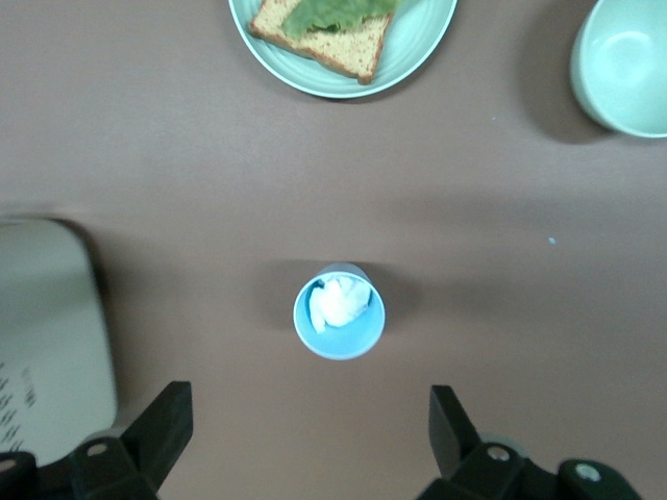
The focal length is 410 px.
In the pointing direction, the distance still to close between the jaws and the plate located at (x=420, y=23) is twenty-one centimetres.
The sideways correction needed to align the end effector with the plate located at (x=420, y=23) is eight centimetres to the right.
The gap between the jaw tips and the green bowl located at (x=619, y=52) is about forty centimetres.
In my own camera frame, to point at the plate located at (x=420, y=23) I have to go up.
